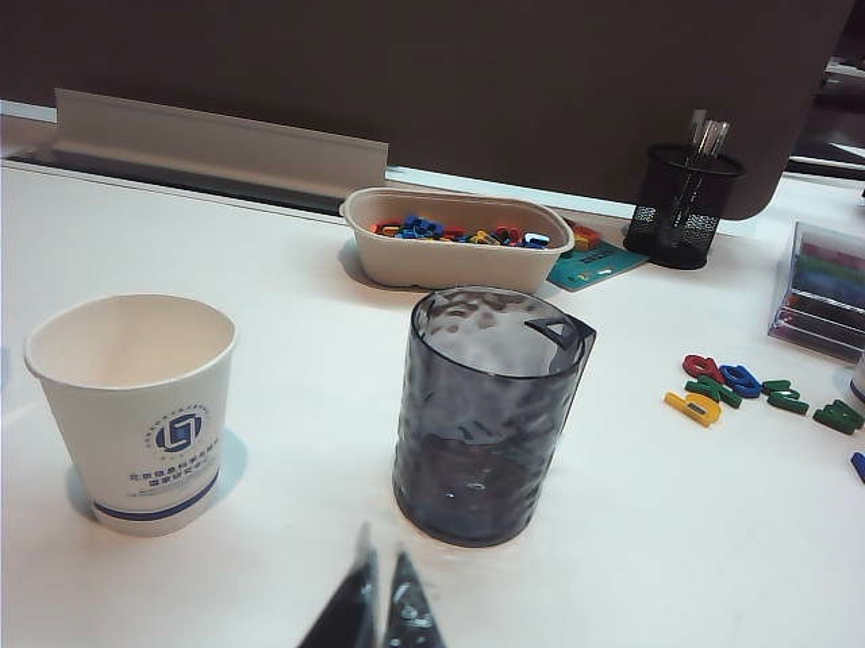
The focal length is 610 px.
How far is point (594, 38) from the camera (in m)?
0.603
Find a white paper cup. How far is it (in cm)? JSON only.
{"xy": [130, 367], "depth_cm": 27.9}
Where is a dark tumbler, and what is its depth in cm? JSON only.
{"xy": [496, 358], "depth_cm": 31.2}
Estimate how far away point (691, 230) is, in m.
0.593
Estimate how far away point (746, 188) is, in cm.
65.8
